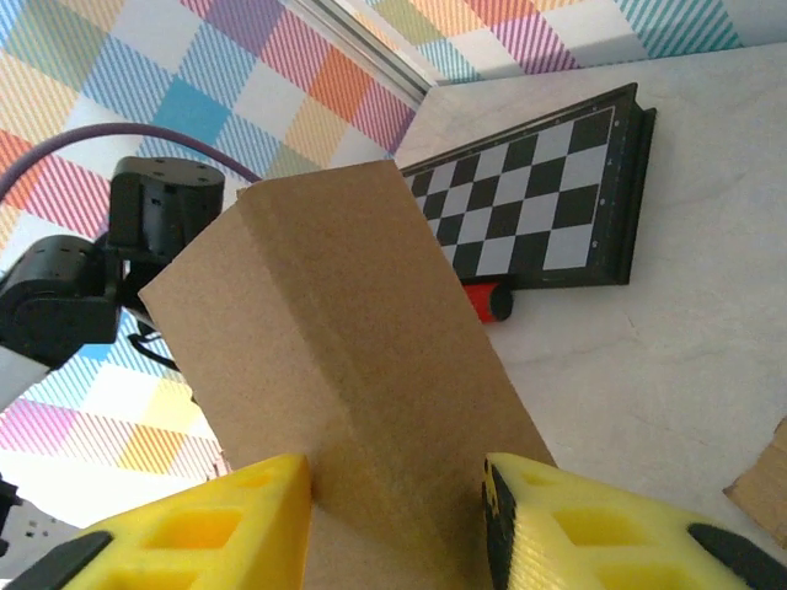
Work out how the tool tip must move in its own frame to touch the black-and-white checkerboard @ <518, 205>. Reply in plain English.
Move the gripper 12.7 cm to the right, 5.9 cm down and 40.6 cm forward.
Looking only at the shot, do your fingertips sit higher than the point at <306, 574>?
Yes.
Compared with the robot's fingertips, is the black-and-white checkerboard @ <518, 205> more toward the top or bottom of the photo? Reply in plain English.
The black-and-white checkerboard @ <518, 205> is closer to the top edge than the robot's fingertips.
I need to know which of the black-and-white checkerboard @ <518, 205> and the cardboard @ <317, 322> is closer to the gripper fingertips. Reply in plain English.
That would be the cardboard.
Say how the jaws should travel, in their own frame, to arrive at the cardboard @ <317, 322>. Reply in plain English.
The hand-frame displacement from the fingertips to the cardboard @ <317, 322> is 1.5 cm to the left, 2.8 cm up and 1.2 cm forward.
